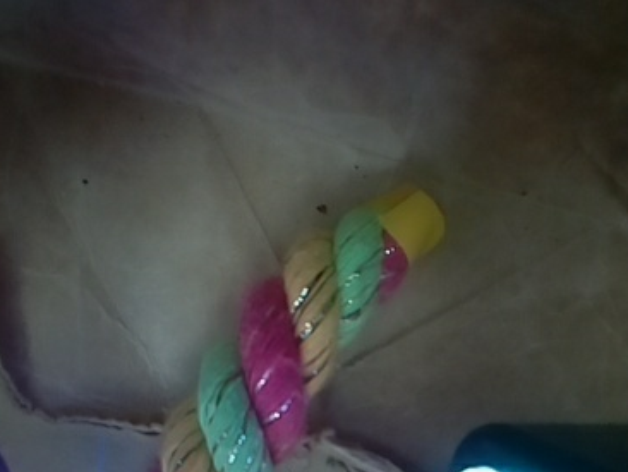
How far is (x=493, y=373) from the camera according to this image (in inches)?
4.02

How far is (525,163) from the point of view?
10.7cm

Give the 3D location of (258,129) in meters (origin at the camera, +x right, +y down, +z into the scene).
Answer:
(-0.010, -0.019, 0.103)

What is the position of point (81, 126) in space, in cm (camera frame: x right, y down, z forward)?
(-4.1, -2.0, 9.9)

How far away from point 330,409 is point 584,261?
5.3cm

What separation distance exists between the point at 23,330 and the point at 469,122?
0.086 metres

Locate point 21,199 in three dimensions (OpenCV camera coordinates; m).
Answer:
(-0.052, -0.007, 0.095)

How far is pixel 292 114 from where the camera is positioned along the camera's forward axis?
103 millimetres

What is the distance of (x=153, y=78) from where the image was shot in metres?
0.098

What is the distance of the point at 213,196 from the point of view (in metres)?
0.102

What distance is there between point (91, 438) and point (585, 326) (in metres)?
0.089

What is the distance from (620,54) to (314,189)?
5.1cm

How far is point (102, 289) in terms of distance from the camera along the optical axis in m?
0.096

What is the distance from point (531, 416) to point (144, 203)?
7.7cm

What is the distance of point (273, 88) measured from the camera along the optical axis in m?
0.100

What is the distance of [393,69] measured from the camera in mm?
99

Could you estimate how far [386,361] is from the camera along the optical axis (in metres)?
0.101
